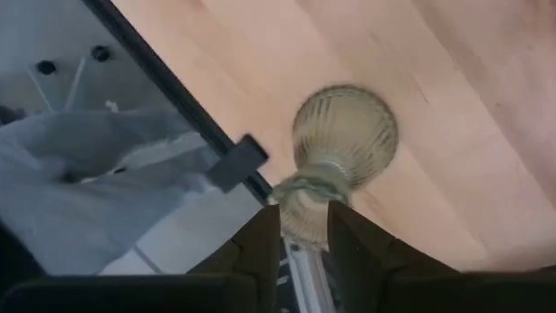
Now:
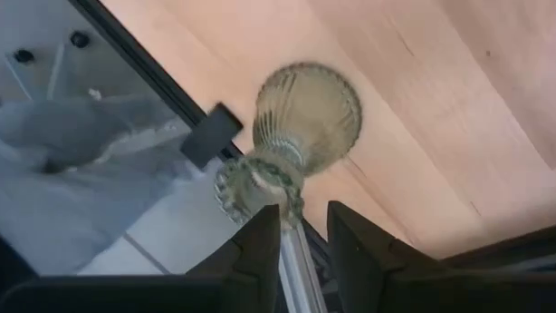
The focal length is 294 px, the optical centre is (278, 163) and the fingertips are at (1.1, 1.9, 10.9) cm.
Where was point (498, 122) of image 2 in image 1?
[507, 164]
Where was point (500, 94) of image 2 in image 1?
[509, 141]
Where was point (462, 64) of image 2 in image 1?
[475, 113]
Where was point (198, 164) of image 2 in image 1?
[222, 187]
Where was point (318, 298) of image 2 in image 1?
[330, 309]
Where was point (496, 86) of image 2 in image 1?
[505, 134]
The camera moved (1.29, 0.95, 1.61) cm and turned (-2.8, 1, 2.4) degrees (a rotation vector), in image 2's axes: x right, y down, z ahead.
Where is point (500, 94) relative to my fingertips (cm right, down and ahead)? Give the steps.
In image 1: (509, 141)
Lens distortion: small
Without the rotation = (509, 141) rotated by (2.8, -1, -2.4) degrees = (501, 117)
Shift in y = 117 - 94 = 23 px
Pixels from centre = 117 - 163 = -46 px
Depth = (focal length · move down - pixels from centre · move ahead) / shift = (294 · 0.95 - (-46) · 1.61) / 23 = (279.3 - (-74.06)) / 23 = 353.36 / 23 = 15.4 cm
Right of the camera = (x - centre x) · depth / focal length = (500 - 278) · 15.4 / 294 = 11.6 cm
Down from the camera = (y - centre y) · depth / focal length = (94 - 163) · 15.4 / 294 = -3.6 cm
From the fingertips = (right, down, depth) - fingertips = (11.6, -3.6, 15.4) - (1.1, 1.9, 10.9) = (10.5, -5.5, 4.5) cm
Between the fingers? no
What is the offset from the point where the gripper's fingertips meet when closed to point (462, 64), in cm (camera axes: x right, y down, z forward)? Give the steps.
In image 1: (475, 113)
Lens distortion: small
Without the rotation = (475, 113) rotated by (2.8, -1, -2.4) degrees = (467, 91)
Shift in y = 91 - 64 = 27 px
Pixels from centre = 91 - 163 = -72 px
Depth = (focal length · move down - pixels from centre · move ahead) / shift = (294 · 0.95 - (-72) · 1.61) / 27 = (279.3 - (-115.92)) / 27 = 395.22 / 27 = 14.6 cm
Right of the camera ≈ 9.3 cm
Down from the camera ≈ -4.9 cm
From the fingertips = (right, down, depth) - fingertips = (9.3, -4.9, 14.6) - (1.1, 1.9, 10.9) = (8.2, -6.8, 3.7) cm
Between the fingers? no
